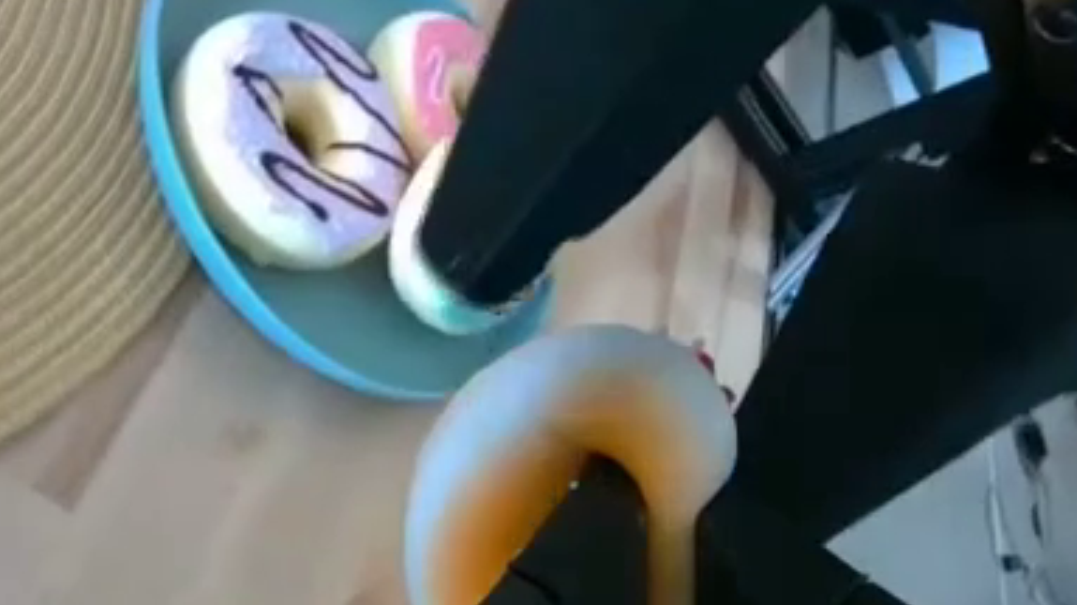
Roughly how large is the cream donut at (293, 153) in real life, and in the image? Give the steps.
Real size ≈ 8.1 cm
Opposite edges: (249, 15), (332, 266)
Size in pixels = √((332 - 249)² + (266 - 15)²) = 264 px
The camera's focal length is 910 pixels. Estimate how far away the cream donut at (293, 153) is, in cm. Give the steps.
Distance from the camera = focal length × real size / size in pixels = 910 × 8.1 / 264 = 27.9 cm
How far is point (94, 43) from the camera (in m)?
0.266
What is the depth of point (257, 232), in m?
0.268
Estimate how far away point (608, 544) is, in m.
0.082
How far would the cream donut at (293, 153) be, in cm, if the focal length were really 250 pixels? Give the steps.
Distance from the camera = focal length × real size / size in pixels = 250 × 8.1 / 264 = 7.7 cm
